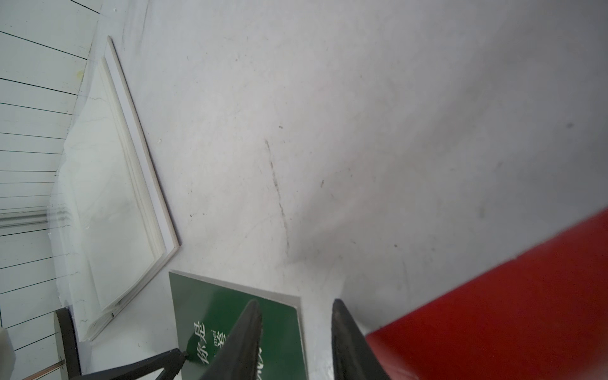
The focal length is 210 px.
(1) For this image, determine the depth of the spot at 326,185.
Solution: 10.1 centimetres
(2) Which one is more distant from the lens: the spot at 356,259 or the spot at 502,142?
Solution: the spot at 356,259
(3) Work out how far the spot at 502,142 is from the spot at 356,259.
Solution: 6.3 centimetres
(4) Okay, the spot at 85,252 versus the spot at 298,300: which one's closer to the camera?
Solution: the spot at 298,300
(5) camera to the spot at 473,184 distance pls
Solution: 7.0 centimetres
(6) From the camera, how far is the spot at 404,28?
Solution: 7.9 centimetres
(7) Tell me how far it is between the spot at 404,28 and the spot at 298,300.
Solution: 12.4 centimetres
